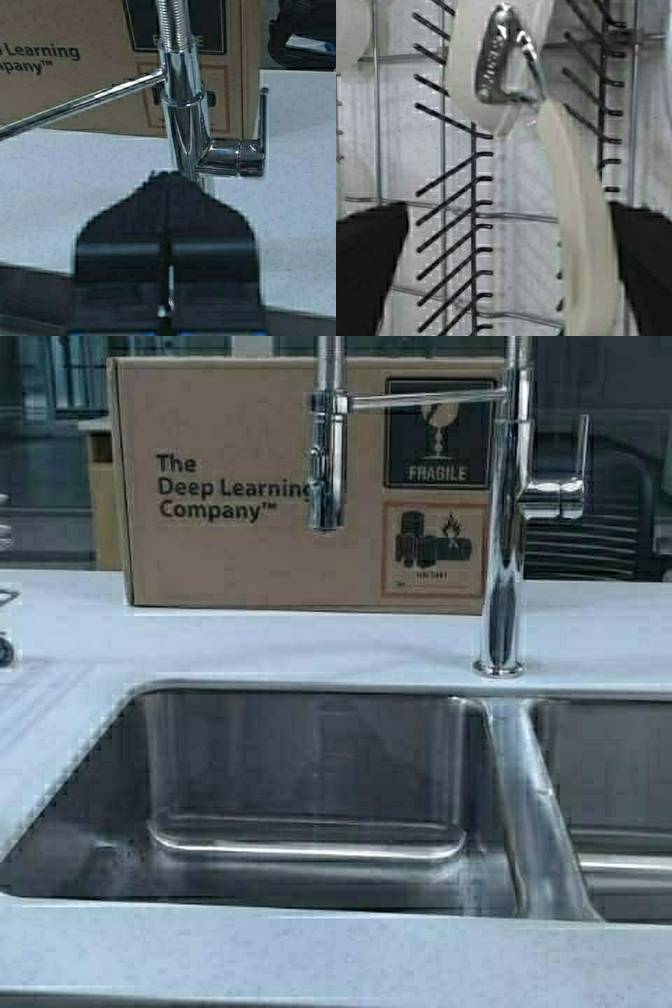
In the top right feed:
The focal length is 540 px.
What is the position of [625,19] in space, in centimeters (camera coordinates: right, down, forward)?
(7.8, -9.5, 34.8)

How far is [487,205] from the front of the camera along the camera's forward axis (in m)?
0.405

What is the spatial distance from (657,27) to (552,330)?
22.8 centimetres

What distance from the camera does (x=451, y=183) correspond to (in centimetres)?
44.0

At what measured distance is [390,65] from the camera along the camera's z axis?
46.7 cm

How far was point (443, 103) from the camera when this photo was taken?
42.6 centimetres

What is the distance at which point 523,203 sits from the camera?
0.407 metres

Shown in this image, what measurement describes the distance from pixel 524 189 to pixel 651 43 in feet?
0.452

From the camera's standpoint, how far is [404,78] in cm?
46.0

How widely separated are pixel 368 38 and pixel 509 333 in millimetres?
264

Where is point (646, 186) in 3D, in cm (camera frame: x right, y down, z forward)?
(9.3, 1.2, 35.2)

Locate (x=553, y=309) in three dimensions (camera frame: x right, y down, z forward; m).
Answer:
(0.037, 0.107, 0.402)

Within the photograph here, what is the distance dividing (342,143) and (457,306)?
0.612ft

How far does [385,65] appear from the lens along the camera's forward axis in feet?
1.539

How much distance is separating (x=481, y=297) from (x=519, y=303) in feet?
0.100

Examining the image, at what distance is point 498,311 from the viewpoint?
1.398 ft

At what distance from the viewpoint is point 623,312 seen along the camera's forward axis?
0.348 meters

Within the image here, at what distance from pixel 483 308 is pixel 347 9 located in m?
0.254
